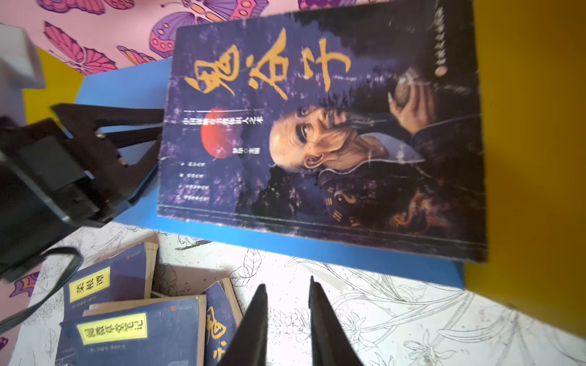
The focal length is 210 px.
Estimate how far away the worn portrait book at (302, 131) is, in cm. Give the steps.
Real size: about 21.1 cm
Edge pixels: (163, 131), (481, 131)
Apparent size = 481 - 163 = 318 px
Distance from the camera = focal length * real size / apparent size = 210 * 21.1 / 318 = 13.9 cm
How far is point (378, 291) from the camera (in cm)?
24.7
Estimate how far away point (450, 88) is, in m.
0.112
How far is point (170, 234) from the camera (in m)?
0.375
